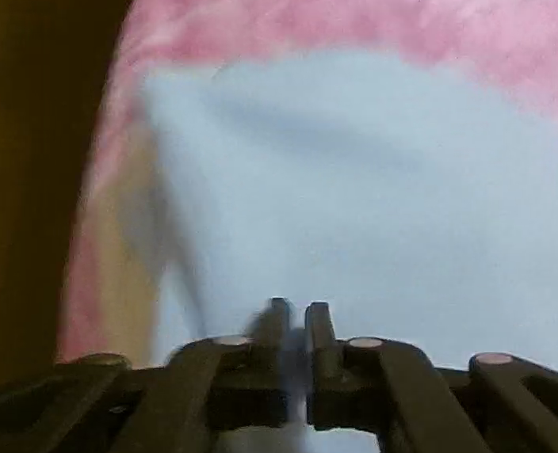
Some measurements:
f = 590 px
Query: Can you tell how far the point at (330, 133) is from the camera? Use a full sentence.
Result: The photo places the point at (330, 133) at a depth of 20.6 cm.
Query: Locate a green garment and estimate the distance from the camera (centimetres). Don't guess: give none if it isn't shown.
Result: none
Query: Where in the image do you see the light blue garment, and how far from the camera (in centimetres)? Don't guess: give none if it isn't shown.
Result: (374, 206), 19.4 cm
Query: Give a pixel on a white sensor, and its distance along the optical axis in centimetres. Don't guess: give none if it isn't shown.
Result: none
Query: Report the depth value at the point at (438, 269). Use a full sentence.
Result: The point at (438, 269) is at a depth of 18.6 cm.
